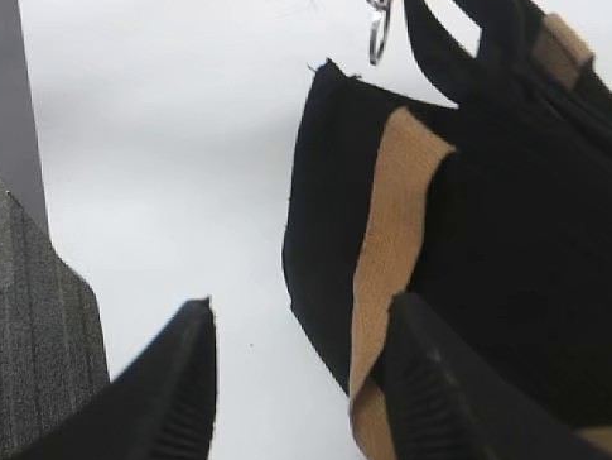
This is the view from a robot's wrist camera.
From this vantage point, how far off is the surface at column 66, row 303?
1164 millimetres.

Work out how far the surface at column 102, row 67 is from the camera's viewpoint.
510 millimetres.

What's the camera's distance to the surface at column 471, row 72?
221 millimetres.

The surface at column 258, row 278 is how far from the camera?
388 millimetres.

